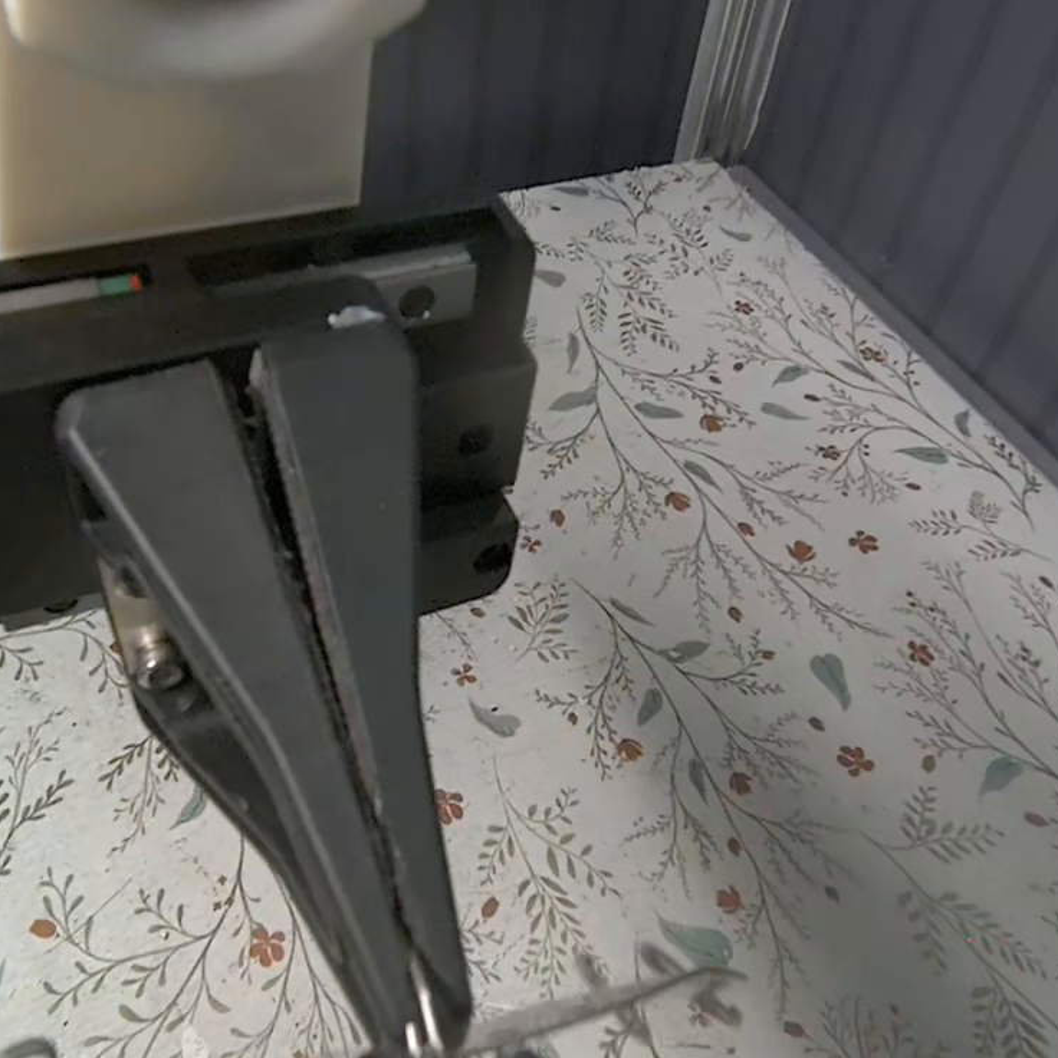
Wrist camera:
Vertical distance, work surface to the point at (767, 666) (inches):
0.0
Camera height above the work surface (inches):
15.9
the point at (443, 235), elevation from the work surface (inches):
12.6
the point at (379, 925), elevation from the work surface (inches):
11.8
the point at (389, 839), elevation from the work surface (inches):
11.9
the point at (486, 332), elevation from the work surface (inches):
12.1
